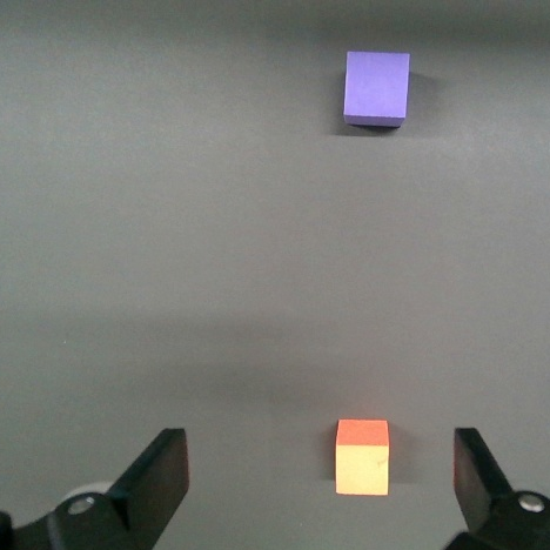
Operator: Which side edge of the image, right or left, would the orange block at (362, 458) reach if pushed sideways along the longest route out?
Robot: left
Operator: A horizontal line sweeps down the photo from the top edge. Which of the purple block at (376, 88) or the orange block at (362, 458) does it touch first?
Robot: the purple block
